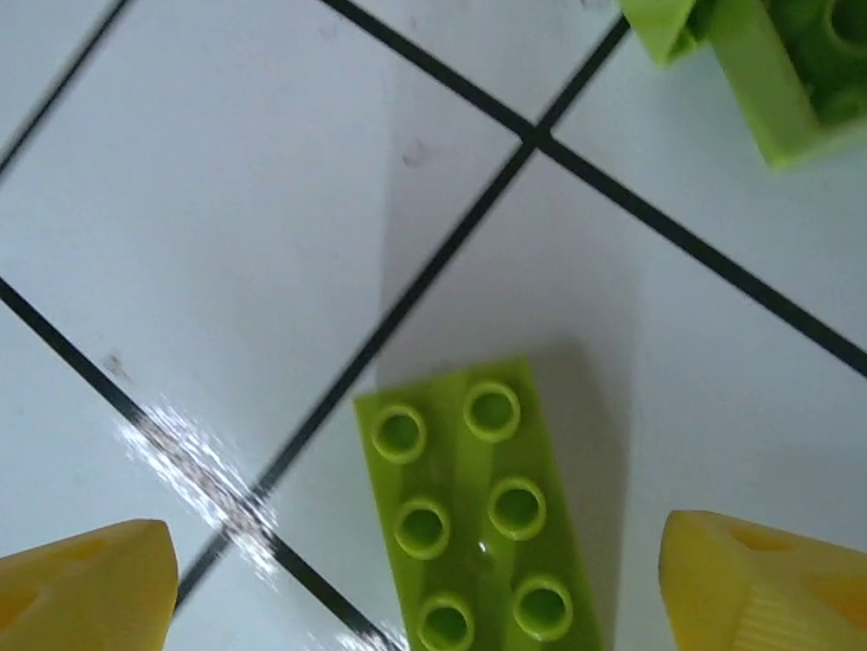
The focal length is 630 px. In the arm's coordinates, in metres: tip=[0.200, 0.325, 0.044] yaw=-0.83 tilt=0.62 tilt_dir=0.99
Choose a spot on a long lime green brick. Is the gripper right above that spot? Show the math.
Long lime green brick: pixel (488, 535)
Going straight down, the gripper lands at: (425, 534)
Gap right in the image ≈ 0.010 m
Gap up in the image ≈ -0.001 m
Image right, in the arm's axes = (cos(yaw), sin(yaw)) = (cos(-0.83), sin(-0.83)) = (0.675, -0.738)
Image up, in the arm's axes = (-sin(yaw), cos(yaw)) = (0.738, 0.675)
Move = gap right × image right + gap up × image up = 0.010 × (0.675, -0.738) + (-0.001) × (0.738, 0.675) = (0.006, -0.008) m
Goal = tip + move = (0.200, 0.325) + (0.006, -0.008) = (0.206, 0.317) m
Distance to move = √(0.006² + (-0.008)²) = 0.010 m
Lined up (within 0.02 m)? 0.010 < 0.02, so yes
